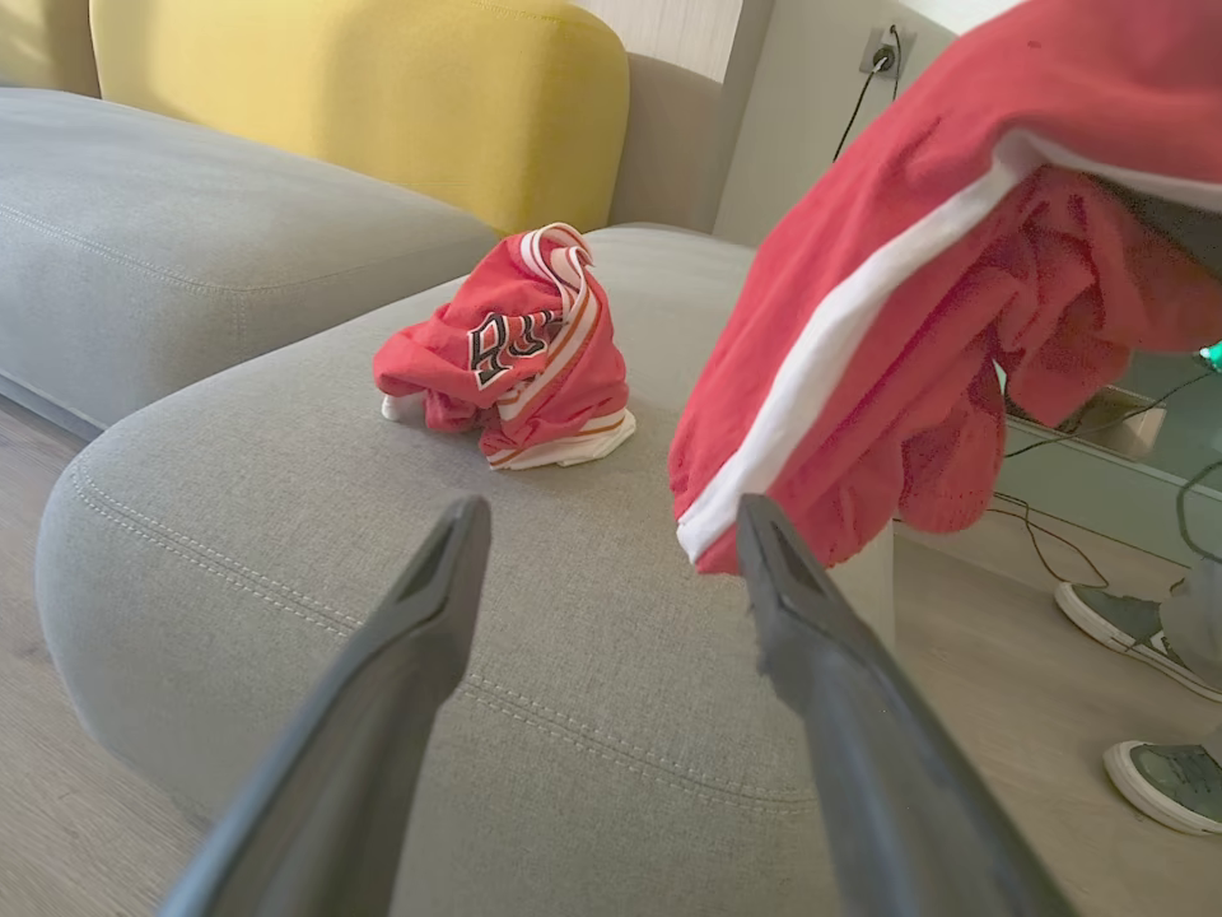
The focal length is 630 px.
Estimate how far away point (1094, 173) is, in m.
0.139
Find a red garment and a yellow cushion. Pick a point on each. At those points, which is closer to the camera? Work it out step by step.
Red garment: pixel (512, 371), depth: about 34.5 cm
Yellow cushion: pixel (456, 97), depth: about 100.6 cm
Compare the depths: 34.5 < 100.6
Closer to the camera: red garment
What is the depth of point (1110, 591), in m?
1.113
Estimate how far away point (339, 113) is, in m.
1.084
